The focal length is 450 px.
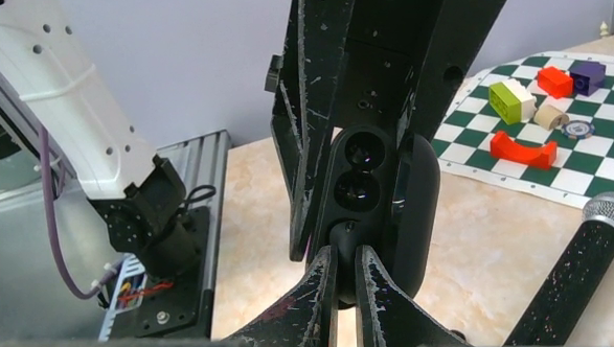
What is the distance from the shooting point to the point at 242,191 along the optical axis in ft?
2.210

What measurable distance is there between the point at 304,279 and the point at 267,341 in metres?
0.036

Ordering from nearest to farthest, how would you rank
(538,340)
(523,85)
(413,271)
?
(413,271) < (538,340) < (523,85)

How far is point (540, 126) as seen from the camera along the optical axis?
57.8 cm

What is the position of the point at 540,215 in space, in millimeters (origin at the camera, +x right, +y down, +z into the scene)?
(255, 46, 466)

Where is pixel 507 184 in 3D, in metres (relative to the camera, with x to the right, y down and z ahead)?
(0.240, 0.013, 0.516)

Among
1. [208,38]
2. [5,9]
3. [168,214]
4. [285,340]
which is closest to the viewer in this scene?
[285,340]

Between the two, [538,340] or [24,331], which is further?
[24,331]

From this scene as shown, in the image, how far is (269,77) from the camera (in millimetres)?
220

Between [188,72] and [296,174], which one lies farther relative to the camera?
[188,72]

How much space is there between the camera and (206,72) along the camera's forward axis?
0.764m

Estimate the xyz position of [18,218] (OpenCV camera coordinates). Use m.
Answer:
(-0.470, 0.076, 0.795)

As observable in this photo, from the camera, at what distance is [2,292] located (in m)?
0.650

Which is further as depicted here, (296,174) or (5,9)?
(5,9)

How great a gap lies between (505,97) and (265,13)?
381 mm

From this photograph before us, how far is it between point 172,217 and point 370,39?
1.320 ft

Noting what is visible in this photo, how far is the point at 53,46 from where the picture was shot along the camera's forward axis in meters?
0.398

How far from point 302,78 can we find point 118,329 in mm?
465

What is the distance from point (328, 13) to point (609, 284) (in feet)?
1.257

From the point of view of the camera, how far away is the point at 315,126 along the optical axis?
164 mm

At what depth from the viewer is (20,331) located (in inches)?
22.68

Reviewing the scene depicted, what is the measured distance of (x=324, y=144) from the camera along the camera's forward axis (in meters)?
0.164

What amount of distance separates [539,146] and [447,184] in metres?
0.129
